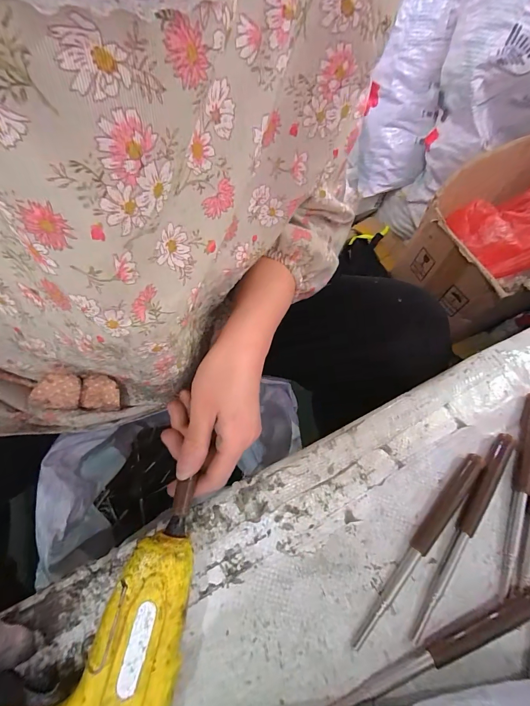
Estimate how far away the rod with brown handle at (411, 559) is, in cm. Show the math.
Edges: (479, 455), (352, 647)
Physical size: about 17.8 cm
Size in the image = sqrt((479 - 352)^2 + (647 - 455)^2) = 230 px
Focal length: about 330 px
Distance = focal length * physical size / size in the image = 330 * 17.8 / 230 = 25.5 cm
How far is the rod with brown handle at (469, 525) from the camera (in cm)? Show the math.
Edges: (508, 434), (413, 643)
Physical size: about 18.6 cm
Size in the image = sqrt((508 - 413)^2 + (643 - 434)^2) = 230 px
Distance = focal length * physical size / size in the image = 330 * 18.6 / 230 = 26.7 cm
